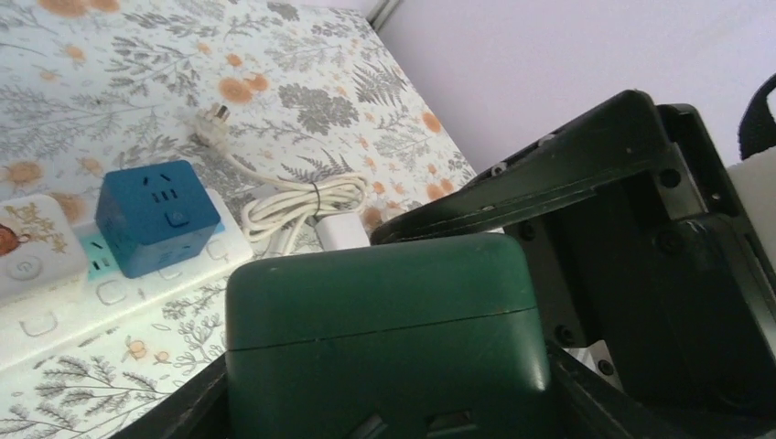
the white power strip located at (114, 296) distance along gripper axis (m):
0.158
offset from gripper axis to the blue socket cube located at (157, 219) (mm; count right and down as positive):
[-162, 42]
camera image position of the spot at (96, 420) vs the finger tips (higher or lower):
lower
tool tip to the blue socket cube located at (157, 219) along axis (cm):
16.8
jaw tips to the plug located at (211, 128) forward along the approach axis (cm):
33.6
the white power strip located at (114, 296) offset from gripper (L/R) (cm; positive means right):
-20.2
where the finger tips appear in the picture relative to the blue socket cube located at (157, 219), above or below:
below
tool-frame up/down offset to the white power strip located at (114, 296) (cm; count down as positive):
9.9
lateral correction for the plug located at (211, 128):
left
